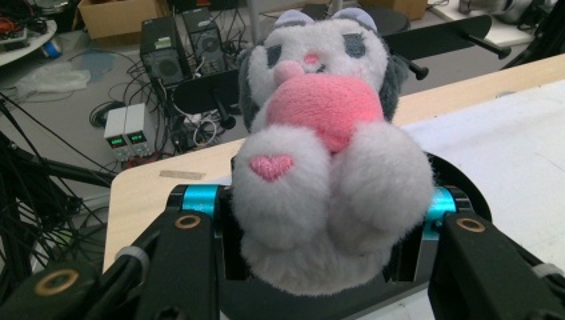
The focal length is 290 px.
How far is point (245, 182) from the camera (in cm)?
6.3
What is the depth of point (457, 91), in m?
0.508
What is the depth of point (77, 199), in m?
1.148
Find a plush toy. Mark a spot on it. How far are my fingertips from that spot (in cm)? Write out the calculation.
Where the fingertips would meet: at (307, 179), depth ≈ 11.4 cm
Plush toy: at (332, 176), depth ≈ 5.9 cm
Ahead = object depth − fingertip depth = 5.9 − 11.4 = -5.5 cm
Right of the fingertips ≈ 0.1 cm
Down from the fingertips ≈ -0.4 cm
Total distance = √(ahead² + right² + down²) = √((-5.5)² + 0.1² + (-0.4)²) = 5.5 cm
